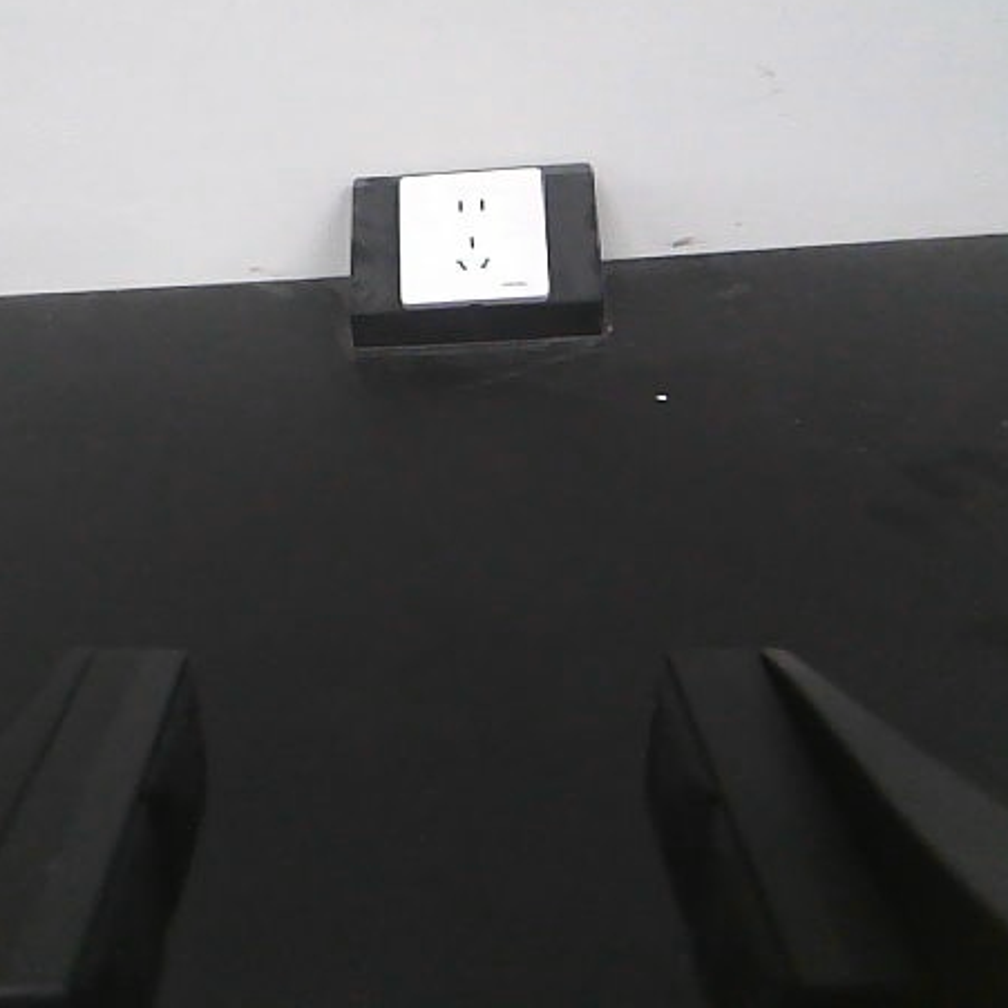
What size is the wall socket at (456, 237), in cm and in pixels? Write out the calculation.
Actual span: about 8.6 cm
Edges: (402, 241), (547, 233)
Span in the image = sqrt((547 - 402)^2 + (241 - 233)^2) = 145 px
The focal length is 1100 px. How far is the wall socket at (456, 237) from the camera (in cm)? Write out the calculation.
Distance = focal length * actual span / span in the image = 1100 * 8.6 / 145 = 65.2 cm
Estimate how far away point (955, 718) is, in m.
0.416
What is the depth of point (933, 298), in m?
0.645
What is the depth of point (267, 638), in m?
0.483
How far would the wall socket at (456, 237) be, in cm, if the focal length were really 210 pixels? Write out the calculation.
Distance = focal length * actual span / span in the image = 210 * 8.6 / 145 = 12.5 cm
